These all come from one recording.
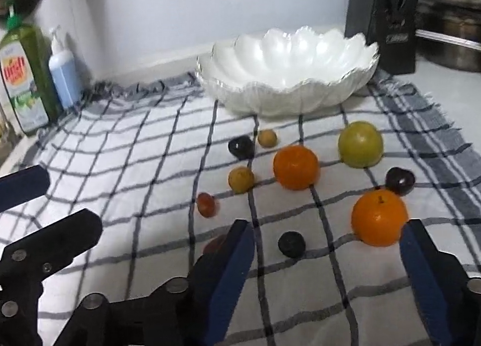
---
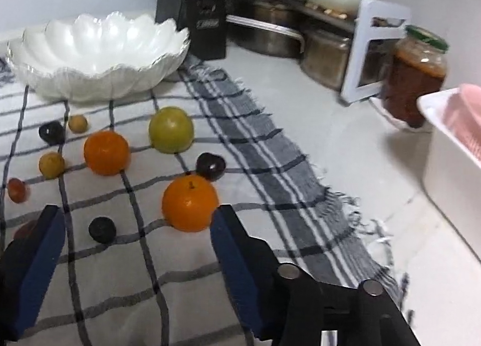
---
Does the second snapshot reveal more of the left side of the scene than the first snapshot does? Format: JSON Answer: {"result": "no"}
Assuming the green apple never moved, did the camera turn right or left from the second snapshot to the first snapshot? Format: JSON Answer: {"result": "left"}
